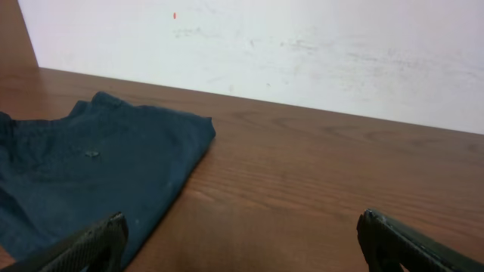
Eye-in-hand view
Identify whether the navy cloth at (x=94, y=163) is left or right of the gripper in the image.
left
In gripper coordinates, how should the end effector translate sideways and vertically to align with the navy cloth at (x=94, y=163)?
left: 18.7 centimeters / down: 9.4 centimeters
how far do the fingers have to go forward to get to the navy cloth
19.0 centimeters
